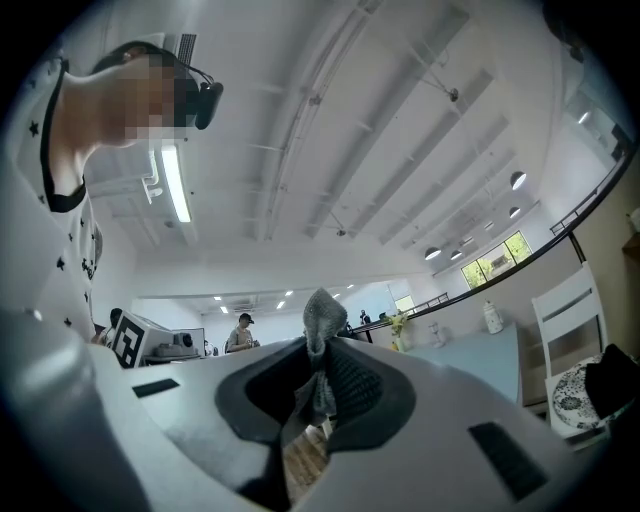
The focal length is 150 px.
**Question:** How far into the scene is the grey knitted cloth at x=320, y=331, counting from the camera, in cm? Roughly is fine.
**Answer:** Its depth is about 9 cm.

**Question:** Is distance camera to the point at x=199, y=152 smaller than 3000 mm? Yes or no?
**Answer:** yes

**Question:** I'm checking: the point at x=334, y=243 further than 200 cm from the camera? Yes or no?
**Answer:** yes

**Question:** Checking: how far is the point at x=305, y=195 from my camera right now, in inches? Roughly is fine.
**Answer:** 112 in from the camera.

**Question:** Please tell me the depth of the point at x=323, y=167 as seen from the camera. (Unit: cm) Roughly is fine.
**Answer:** Somewhere near 244 cm.

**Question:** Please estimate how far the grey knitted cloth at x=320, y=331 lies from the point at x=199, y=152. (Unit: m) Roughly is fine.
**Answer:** Looks like 2.64 m.

